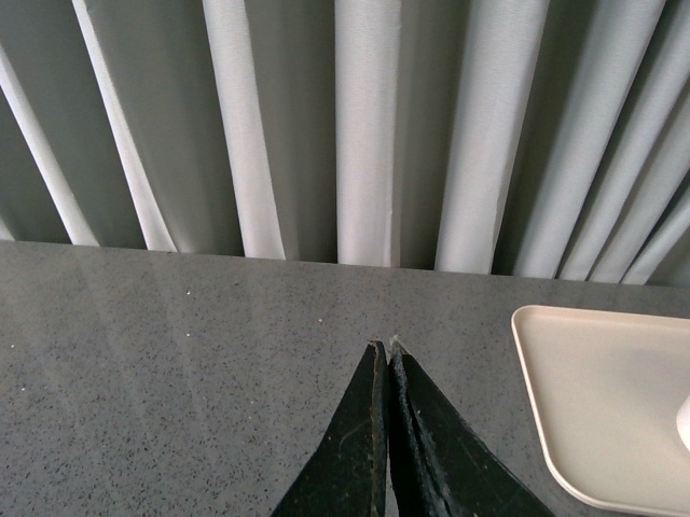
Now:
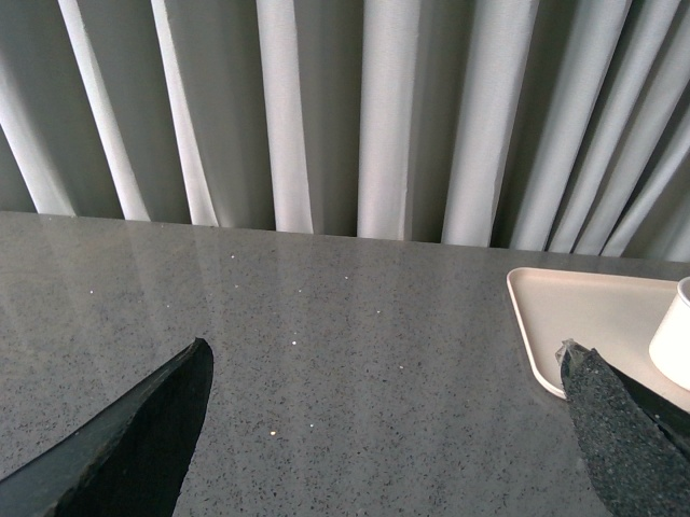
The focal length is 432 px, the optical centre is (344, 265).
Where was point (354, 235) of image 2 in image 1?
[333, 261]
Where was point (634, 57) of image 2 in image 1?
[674, 50]
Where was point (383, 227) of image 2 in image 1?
[366, 253]
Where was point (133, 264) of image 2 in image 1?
[70, 305]
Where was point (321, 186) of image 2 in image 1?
[293, 207]
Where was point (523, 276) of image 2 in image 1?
[531, 316]
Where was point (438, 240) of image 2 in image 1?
[430, 267]
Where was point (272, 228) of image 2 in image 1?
[239, 254]
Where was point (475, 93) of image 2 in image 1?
[473, 96]
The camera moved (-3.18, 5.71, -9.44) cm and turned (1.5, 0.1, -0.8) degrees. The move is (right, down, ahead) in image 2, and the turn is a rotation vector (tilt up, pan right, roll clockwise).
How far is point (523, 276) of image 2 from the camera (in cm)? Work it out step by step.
Same point in image 1: (531, 316)
Lens distortion: small
Corrected for the turn = (531, 316) rotated by (-1.5, -0.1, 0.8) degrees = (530, 330)
Parallax in y = 330 − 276 = 54 px
Pixels from centre = 330 − 265 = 65 px
Depth = (focal length × move down − pixels from centre × move ahead) ÷ parallax = (432 × 5.71 − 65 × (-9.44)) ÷ 54 = (2466.72 − (-613.6)) ÷ 54 = 3080.32 ÷ 54 = 57.0 cm
